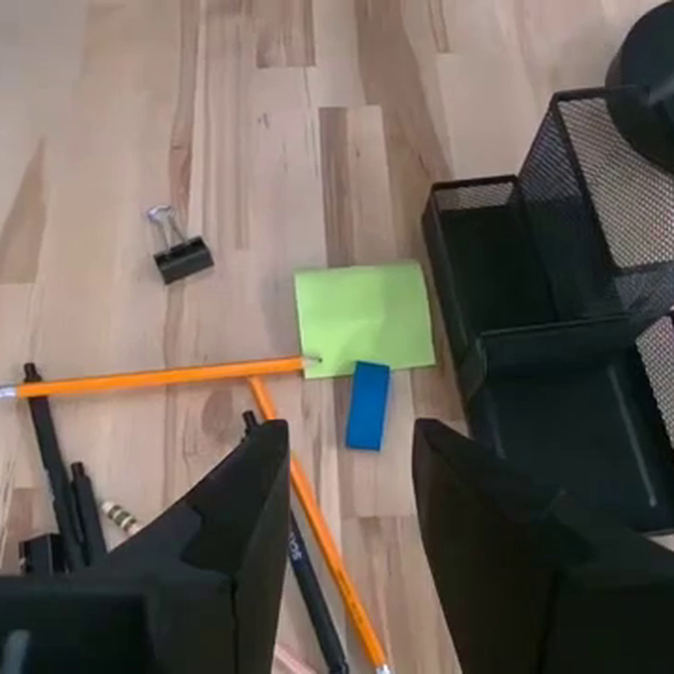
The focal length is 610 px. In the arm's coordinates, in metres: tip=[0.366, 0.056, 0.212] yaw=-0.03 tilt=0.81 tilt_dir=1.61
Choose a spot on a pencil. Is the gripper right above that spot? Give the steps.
Pencil: at (313, 521)
Where the gripper would land: (351, 565)
Error right in the picture ≈ -0.019 m
Error up in the picture ≈ 0.020 m
Picture right, in the arm's axes = (cos(yaw), sin(yaw)) = (cos(-0.03), sin(-0.03)) = (1.000, -0.030)
Picture up, in the arm's axes = (-sin(yaw), cos(yaw)) = (0.030, 1.000)
Move = error right · picture right + error up · picture up = -0.019 · (1.000, -0.030) + 0.020 · (0.030, 1.000) = (-0.018, 0.021) m
New position = tip + move = (0.366, 0.056) + (-0.018, 0.021) = (0.348, 0.077) m
Distance to move = √((-0.018)² + 0.021²) = 0.028 m
Lined up (within 0.02 m)? 0.028 ≥ 0.02, so no
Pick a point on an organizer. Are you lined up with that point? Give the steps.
Organizer: at (579, 242)
Where the gripper would land: (351, 565)
Error right in the picture ≈ 0.112 m
Error up in the picture ≈ 0.137 m
Picture right, in the arm's axes = (cos(yaw), sin(yaw)) = (cos(-0.03), sin(-0.03)) = (1.000, -0.030)
Picture up, in the arm's axes = (-sin(yaw), cos(yaw)) = (0.030, 1.000)
Move = error right · picture right + error up · picture up = 0.112 · (1.000, -0.030) + 0.137 · (0.030, 1.000) = (0.116, 0.134) m
New position = tip + move = (0.366, 0.056) + (0.116, 0.134) = (0.482, 0.190) m
Distance to move = √(0.116² + 0.134²) = 0.177 m
Lined up (within 0.02 m)? 0.177 ≥ 0.02, so no
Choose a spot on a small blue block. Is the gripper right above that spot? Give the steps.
Small blue block: at (371, 375)
Where the gripper would land: (351, 565)
Error right in the picture ≈ 0.014 m
Error up in the picture ≈ 0.099 m
Picture right, in the arm's axes = (cos(yaw), sin(yaw)) = (cos(-0.03), sin(-0.03)) = (1.000, -0.030)
Picture up, in the arm's axes = (-sin(yaw), cos(yaw)) = (0.030, 1.000)
Move = error right · picture right + error up · picture up = 0.014 · (1.000, -0.030) + 0.099 · (0.030, 1.000) = (0.017, 0.099) m
New position = tip + move = (0.366, 0.056) + (0.017, 0.099) = (0.383, 0.155) m
Distance to move = √(0.017² + 0.099²) = 0.100 m
Lined up (within 0.02 m)? 0.100 ≥ 0.02, so no
